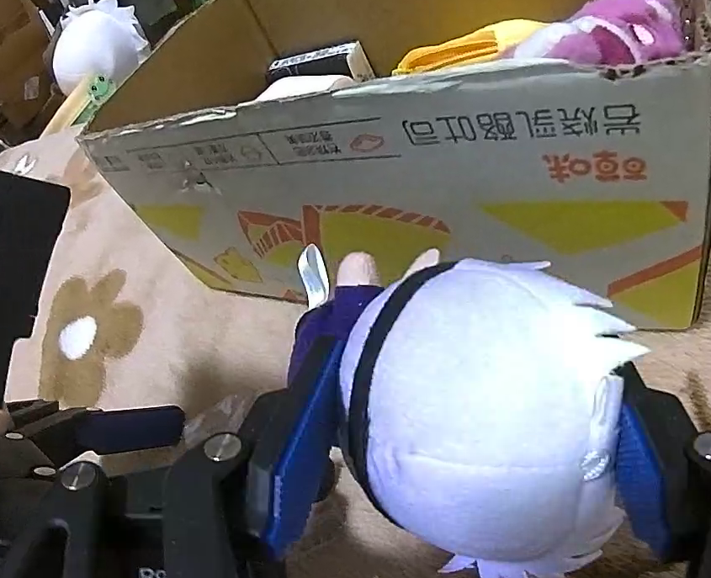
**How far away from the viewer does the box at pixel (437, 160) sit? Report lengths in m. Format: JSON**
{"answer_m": 0.126}

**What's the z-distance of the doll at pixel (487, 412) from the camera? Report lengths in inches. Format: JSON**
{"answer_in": 3.5}

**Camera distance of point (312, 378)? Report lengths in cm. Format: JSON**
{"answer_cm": 10.3}

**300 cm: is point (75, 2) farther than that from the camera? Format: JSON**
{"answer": false}

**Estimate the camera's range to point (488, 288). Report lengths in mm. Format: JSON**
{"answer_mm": 101}

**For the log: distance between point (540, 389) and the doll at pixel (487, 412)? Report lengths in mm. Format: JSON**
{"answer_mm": 10}

